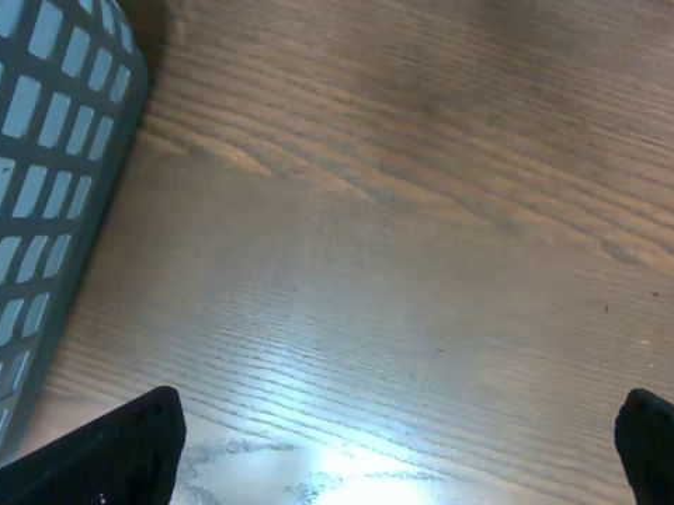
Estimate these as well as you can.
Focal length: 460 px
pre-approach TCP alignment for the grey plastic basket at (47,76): Left 0.157 m, up 0.055 m.
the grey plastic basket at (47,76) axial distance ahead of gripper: 0.146 m.
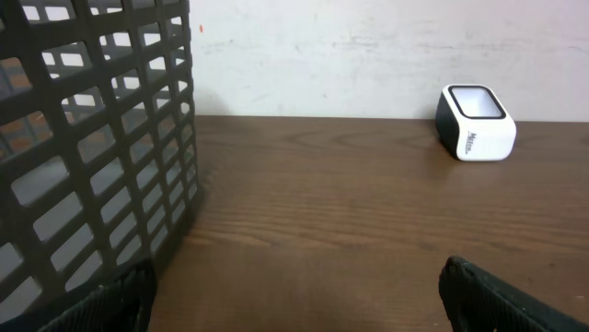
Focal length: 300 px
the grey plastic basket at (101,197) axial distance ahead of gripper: 0.084 m.
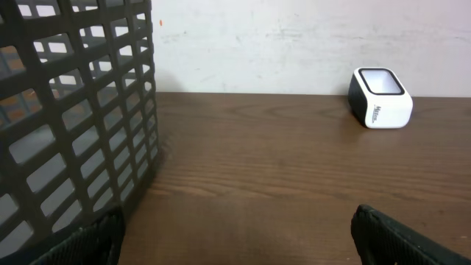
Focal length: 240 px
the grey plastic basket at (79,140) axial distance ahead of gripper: 0.095 m.
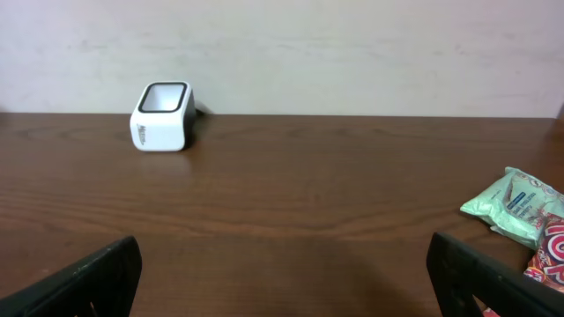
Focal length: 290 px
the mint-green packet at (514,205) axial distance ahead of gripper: 0.207 m.
